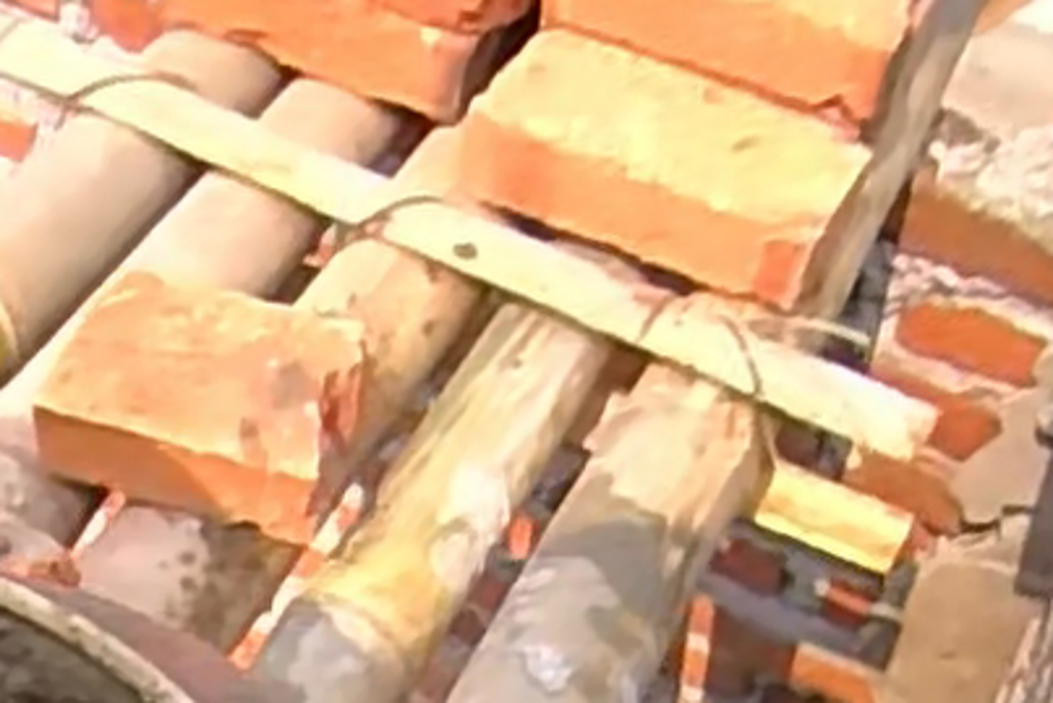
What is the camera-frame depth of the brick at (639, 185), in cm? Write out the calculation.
Opposite edges: (476, 98), (831, 228)
Physical size parallel to the image plane ≈ 16.6 cm
Size in pixels = √((831 - 476)² + (228 - 98)²) = 378 px
Focal length ≈ 1720 px
Depth = focal length × physical size / size in pixels = 1720 × 16.6 / 378 = 75.5 cm
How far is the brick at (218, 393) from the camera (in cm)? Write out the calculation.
Opposite edges: (50, 368), (348, 451)
Physical size parallel to the image plane ≈ 11.3 cm
Size in pixels = √((348 - 50)² + (451 - 368)²) = 309 px
Depth = focal length × physical size / size in pixels = 1720 × 11.3 / 309 = 62.9 cm
